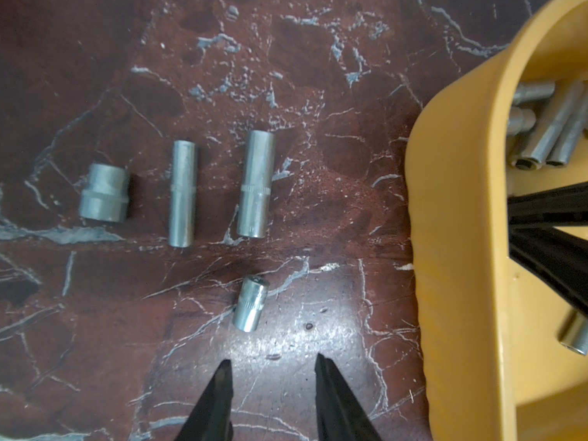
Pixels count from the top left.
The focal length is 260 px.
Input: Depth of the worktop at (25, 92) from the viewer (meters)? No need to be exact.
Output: The worktop at (25, 92) appears at a camera distance of 0.11 m.
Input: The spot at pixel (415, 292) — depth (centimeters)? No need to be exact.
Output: The range from the camera to the spot at pixel (415, 292) is 17 cm.
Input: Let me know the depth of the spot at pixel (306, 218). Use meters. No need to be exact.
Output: The distance between the lens and the spot at pixel (306, 218) is 0.14 m.
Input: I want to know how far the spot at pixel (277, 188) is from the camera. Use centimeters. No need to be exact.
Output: From the viewpoint of this photo, the spot at pixel (277, 188) is 14 cm away.
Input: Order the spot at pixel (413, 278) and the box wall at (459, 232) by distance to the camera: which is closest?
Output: Comparing how far the spot at pixel (413, 278) and the box wall at (459, 232) are from the camera, the nearer is the box wall at (459, 232).
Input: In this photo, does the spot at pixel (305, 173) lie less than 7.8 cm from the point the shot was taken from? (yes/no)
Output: no
